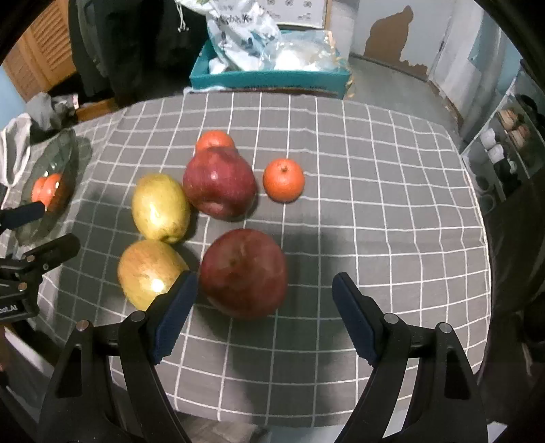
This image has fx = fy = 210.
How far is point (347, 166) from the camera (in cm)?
24.4
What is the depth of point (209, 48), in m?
0.425
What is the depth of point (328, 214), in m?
0.224
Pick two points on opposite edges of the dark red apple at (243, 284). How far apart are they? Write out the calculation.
Actual size ≈ 6.9 cm
Opposite edges: (243, 228), (243, 318)
Apparent size = 318 − 228 = 90 px
